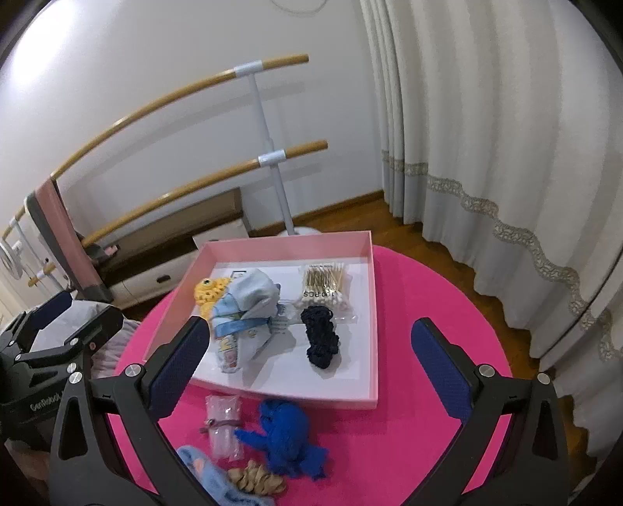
<question>Depth reading at the blue knitted toy near (286, 438) in m?</question>
<answer>roughly 0.16 m</answer>
<question>Which one is less deep in the scene, the yellow crochet toy near (208, 292) or the surface at (409, 320)?</question>
<answer>the surface at (409, 320)</answer>
<question>What's the range from the camera to the round pink table near (408, 440) in m?</question>
<answer>roughly 0.17 m</answer>
<question>Report the point-to-point distance between the blue knitted toy near (286, 438) and the surface at (412, 74). Measure in m.</question>
<answer>roughly 1.38 m</answer>
<question>Depth estimate for the surface at (383, 218), please. Measure in m.</question>
<answer>roughly 1.69 m</answer>
